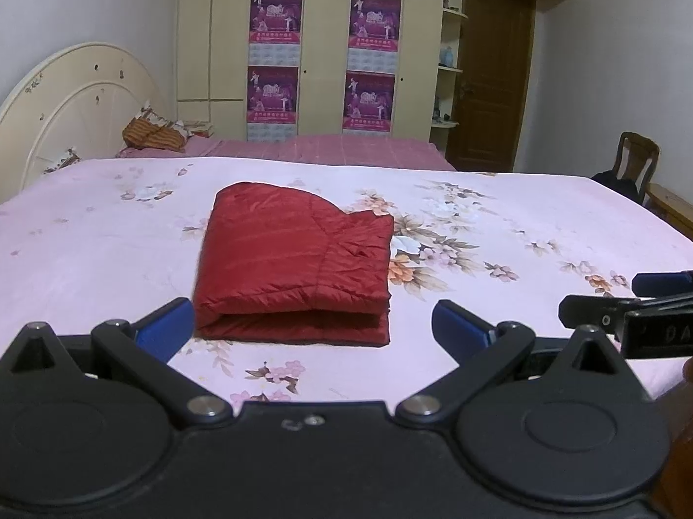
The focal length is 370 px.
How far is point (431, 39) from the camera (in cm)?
249.8
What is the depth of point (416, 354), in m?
0.361
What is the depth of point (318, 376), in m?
0.322
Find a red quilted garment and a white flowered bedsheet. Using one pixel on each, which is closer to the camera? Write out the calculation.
Red quilted garment: at (289, 268), depth ≈ 37.2 cm
White flowered bedsheet: at (104, 239), depth ≈ 51.9 cm
Compare the depths: 37.2 < 51.9
Closer: red quilted garment
